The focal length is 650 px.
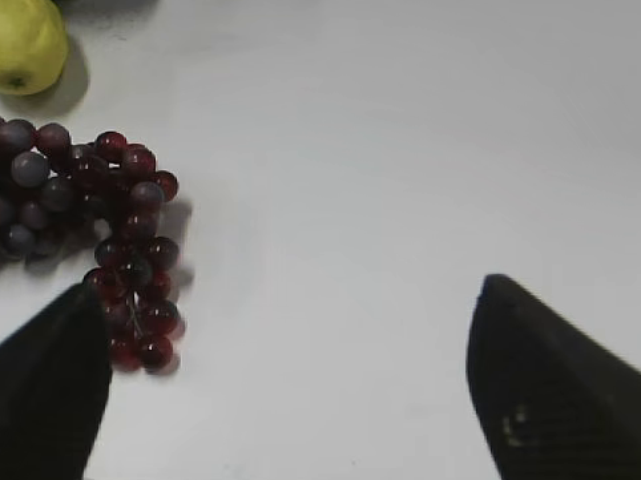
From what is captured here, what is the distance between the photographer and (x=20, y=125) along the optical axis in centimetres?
32.3

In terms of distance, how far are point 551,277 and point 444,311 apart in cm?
6.3

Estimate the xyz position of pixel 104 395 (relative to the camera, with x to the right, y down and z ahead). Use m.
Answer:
(-0.039, 0.028, 0.119)

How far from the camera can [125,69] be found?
0.413 m

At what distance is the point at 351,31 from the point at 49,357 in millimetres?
377

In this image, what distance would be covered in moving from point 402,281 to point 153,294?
134 millimetres

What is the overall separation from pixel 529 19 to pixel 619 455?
1.376 ft

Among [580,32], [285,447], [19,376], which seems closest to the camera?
[19,376]

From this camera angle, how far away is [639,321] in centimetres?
35.8

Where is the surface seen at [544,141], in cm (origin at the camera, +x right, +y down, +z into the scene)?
(13.7, -6.0, 40.1)

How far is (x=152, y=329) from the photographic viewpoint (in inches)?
13.27

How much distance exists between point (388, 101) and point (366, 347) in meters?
0.157

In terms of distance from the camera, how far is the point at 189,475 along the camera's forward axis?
1.056 ft

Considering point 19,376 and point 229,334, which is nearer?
point 19,376

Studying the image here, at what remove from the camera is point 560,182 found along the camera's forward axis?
0.390 metres

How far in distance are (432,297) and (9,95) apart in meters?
0.285

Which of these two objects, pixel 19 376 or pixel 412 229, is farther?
pixel 412 229

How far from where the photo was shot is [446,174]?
390 millimetres

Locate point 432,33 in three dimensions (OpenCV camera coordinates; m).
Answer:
(0.075, -0.138, 0.433)

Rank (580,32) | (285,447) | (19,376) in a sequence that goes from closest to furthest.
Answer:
(19,376)
(285,447)
(580,32)

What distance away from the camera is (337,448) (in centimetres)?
32.8

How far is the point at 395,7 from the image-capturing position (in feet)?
1.450
